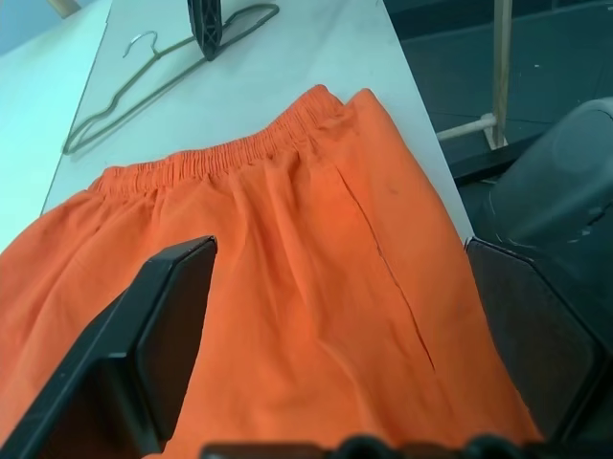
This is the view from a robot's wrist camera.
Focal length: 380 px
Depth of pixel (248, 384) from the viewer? It's about 0.203 m away.
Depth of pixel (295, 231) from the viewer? It's about 0.226 m away.
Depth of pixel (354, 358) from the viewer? It's about 0.182 m away.
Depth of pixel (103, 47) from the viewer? It's about 0.522 m away.
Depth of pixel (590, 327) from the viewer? It's about 0.061 m away.
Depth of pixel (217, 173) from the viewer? It's about 0.288 m away.
